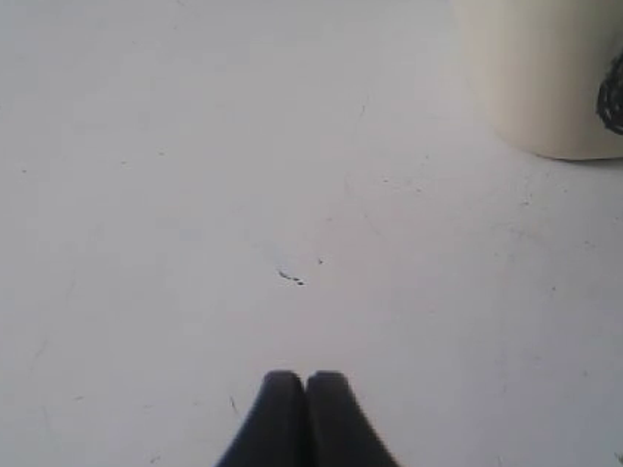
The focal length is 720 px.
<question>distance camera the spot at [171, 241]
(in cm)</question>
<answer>34.7 cm.</answer>
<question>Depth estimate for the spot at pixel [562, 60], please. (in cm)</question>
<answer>32.3 cm.</answer>
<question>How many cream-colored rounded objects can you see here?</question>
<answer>Just one</answer>
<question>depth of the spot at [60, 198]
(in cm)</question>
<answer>37.8 cm.</answer>
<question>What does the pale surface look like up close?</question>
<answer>It is mostly smooth but dotted with small dark scuffs, chips and scratches.</answer>
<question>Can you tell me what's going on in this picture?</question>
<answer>A dark gripper points over a worn, whitish surface, with part of a cream-colored rounded object bearing something black in the upper right corner.</answer>
